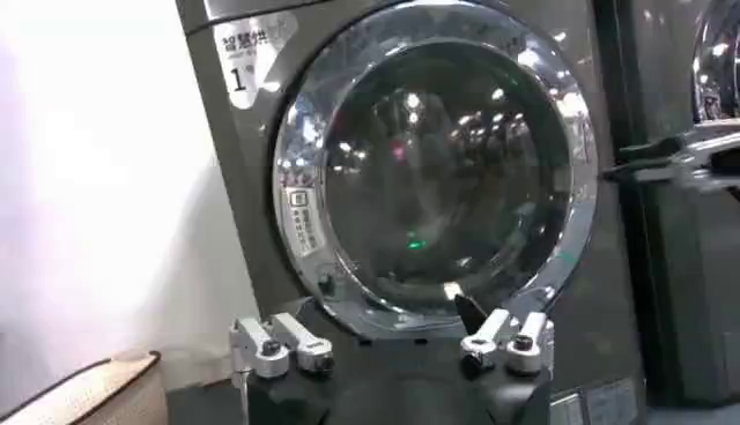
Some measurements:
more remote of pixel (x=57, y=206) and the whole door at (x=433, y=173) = pixel (x=57, y=206)
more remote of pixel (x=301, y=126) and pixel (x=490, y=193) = pixel (x=490, y=193)
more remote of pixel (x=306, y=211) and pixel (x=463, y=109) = pixel (x=463, y=109)
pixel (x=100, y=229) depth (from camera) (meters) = 1.257
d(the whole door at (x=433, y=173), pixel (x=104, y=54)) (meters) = 1.175
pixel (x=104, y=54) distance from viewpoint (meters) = 1.194
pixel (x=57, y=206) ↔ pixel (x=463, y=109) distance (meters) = 1.314
